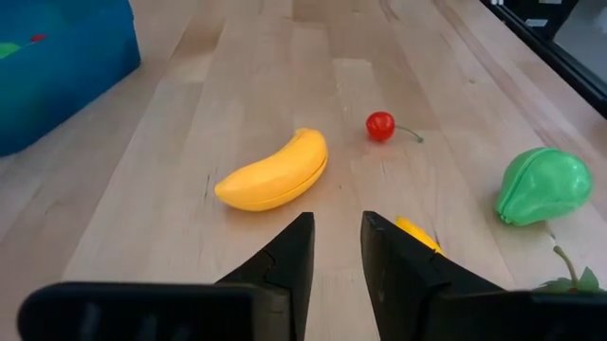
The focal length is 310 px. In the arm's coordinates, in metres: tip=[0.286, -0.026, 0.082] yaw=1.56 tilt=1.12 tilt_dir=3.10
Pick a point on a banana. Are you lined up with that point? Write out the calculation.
Banana: pixel (270, 181)
Where the gripper would land, going straight down: (314, 317)
Gap right in the image ≈ -0.031 m
Gap up in the image ≈ 0.077 m
Image right, in the arm's axes = (cos(yaw), sin(yaw)) = (cos(1.56), sin(1.56)) = (0.011, 1.000)
Image up, in the arm's axes = (-sin(yaw), cos(yaw)) = (-1.000, 0.011)
Move = gap right × image right + gap up × image up = -0.031 × (0.011, 1.000) + 0.077 × (-1.000, 0.011) = (-0.077, -0.030) m
Target = tip + move = (0.286, -0.026) + (-0.077, -0.030) = (0.209, -0.056) m
Length of the move = √((-0.077)² + (-0.030)²) = 0.083 m
Lined up (within 0.02 m)? 0.083 ≥ 0.02, so no
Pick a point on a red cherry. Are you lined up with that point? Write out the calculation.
Red cherry: pixel (380, 121)
Where the gripper would land, going straight down: (314, 317)
Gap right in the image ≈ 0.057 m
Gap up in the image ≈ 0.153 m
Image right, in the arm's axes = (cos(yaw), sin(yaw)) = (cos(1.56), sin(1.56)) = (0.011, 1.000)
Image up, in the arm's axes = (-sin(yaw), cos(yaw)) = (-1.000, 0.011)
Move = gap right × image right + gap up × image up = 0.057 × (0.011, 1.000) + 0.153 × (-1.000, 0.011) = (-0.152, 0.059) m
Target = tip + move = (0.286, -0.026) + (-0.152, 0.059) = (0.134, 0.033) m
Length of the move = √((-0.152)² + 0.059²) = 0.163 m
Lined up (within 0.02 m)? 0.163 ≥ 0.02, so no
